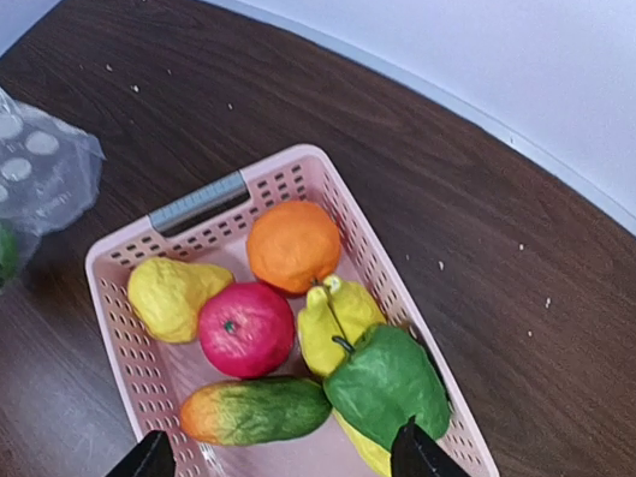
For the pink basket at (114, 294) versus the green-and-orange vegetable at (255, 410), the item nearer the tool tip is the green-and-orange vegetable.
